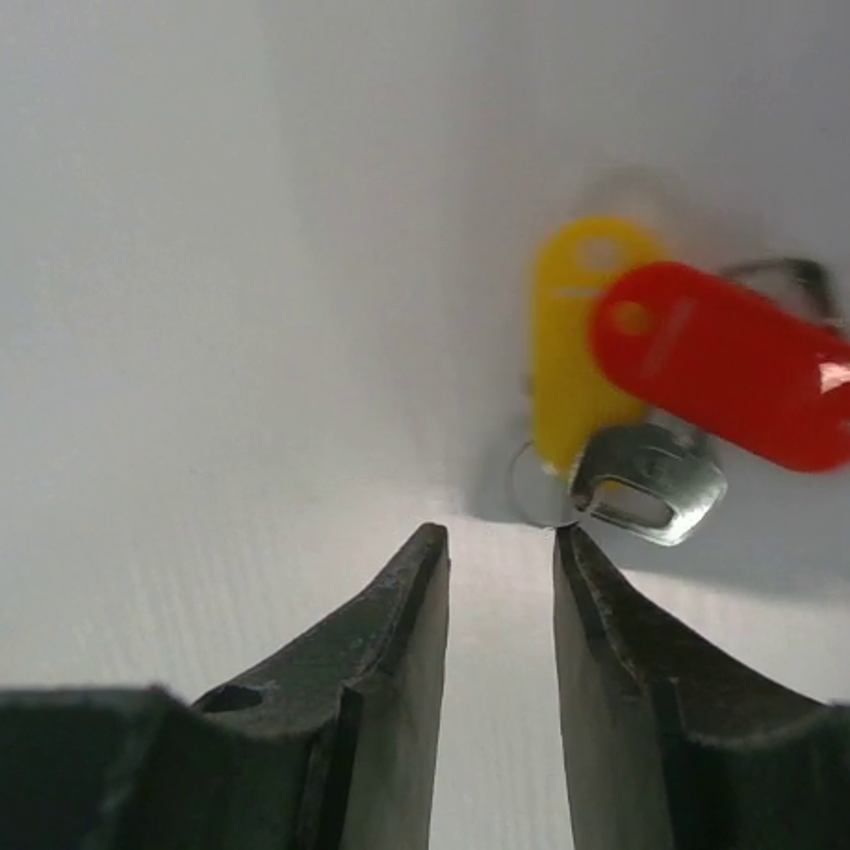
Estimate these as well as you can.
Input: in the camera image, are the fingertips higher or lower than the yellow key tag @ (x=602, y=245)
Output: lower
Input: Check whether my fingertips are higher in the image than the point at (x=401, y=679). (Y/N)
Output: Y
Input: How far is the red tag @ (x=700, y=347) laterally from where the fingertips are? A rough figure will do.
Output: 31 millimetres to the right
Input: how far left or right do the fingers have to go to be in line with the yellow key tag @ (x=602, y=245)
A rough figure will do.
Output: 17 millimetres to the right
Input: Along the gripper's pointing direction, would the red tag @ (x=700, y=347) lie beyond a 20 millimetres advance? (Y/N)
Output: N
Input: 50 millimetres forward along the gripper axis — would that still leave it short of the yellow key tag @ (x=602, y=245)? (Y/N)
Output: N
